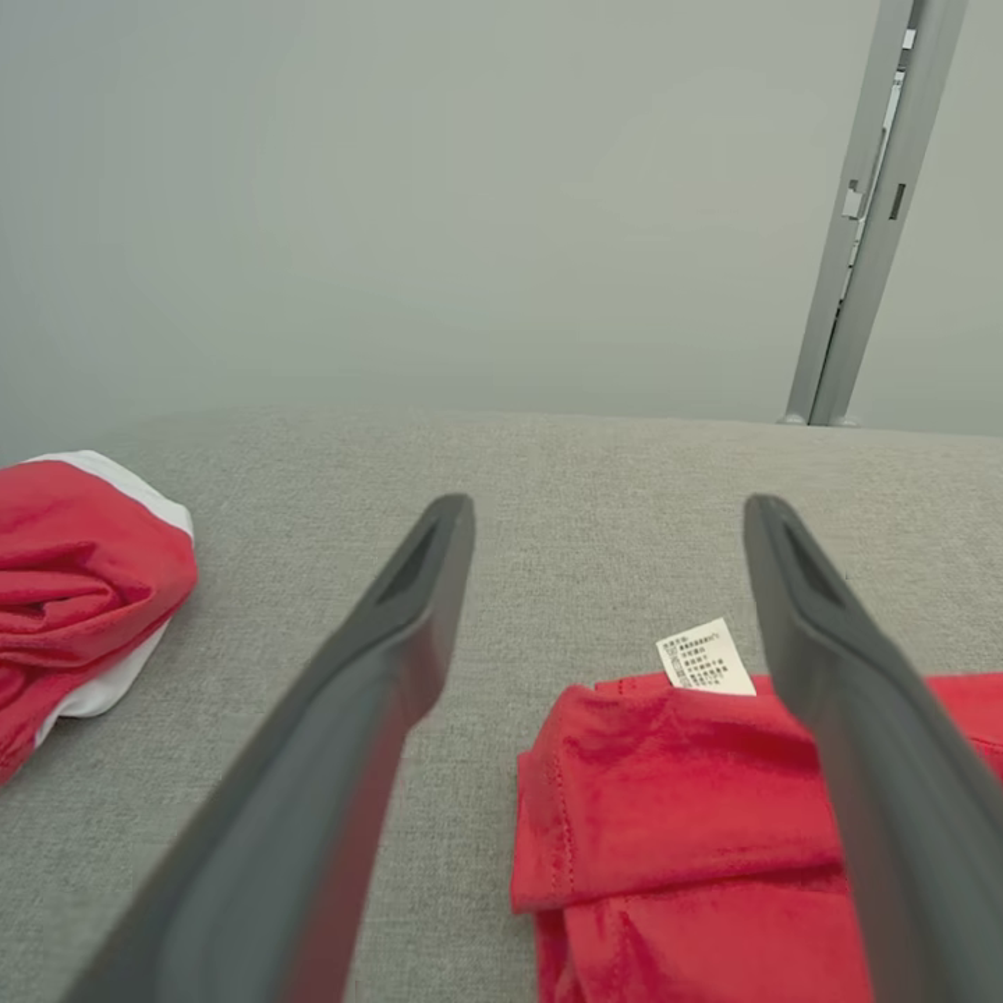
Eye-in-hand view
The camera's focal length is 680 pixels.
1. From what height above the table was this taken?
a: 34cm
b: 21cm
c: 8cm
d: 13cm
b
